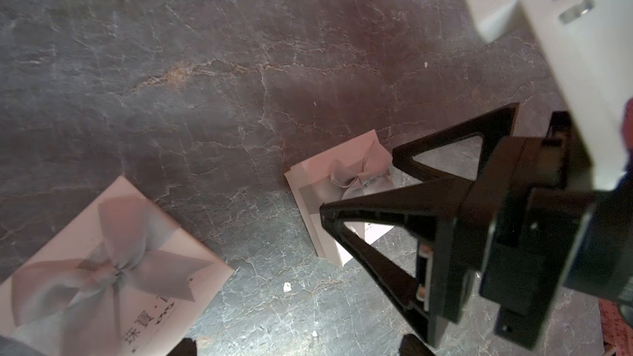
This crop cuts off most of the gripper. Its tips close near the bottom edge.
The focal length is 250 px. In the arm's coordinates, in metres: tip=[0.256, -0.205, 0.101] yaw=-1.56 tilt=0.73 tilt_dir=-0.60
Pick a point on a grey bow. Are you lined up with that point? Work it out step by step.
Grey bow: pixel (76, 287)
Where the gripper would land if lowered vertically: (240, 298)
Error right in the picture ≈ -0.082 m
Error up in the picture ≈ 0.021 m
Picture right, in the arm's axes = (cos(yaw), sin(yaw)) = (cos(-1.56), sin(-1.56)) = (0.011, -1.000)
Picture up, in the arm's axes = (-sin(yaw), cos(yaw)) = (1.000, 0.011)
Move = error right × picture right + error up × picture up = -0.082 × (0.011, -1.000) + 0.021 × (1.000, 0.011) = (0.020, 0.082) m
Target = tip + move = (0.256, -0.205) + (0.020, 0.082) = (0.276, -0.123) m
Distance to move = √(0.020² + 0.082²) = 0.084 m
Lined up (within 0.02 m)? 0.084 ≥ 0.02, so no
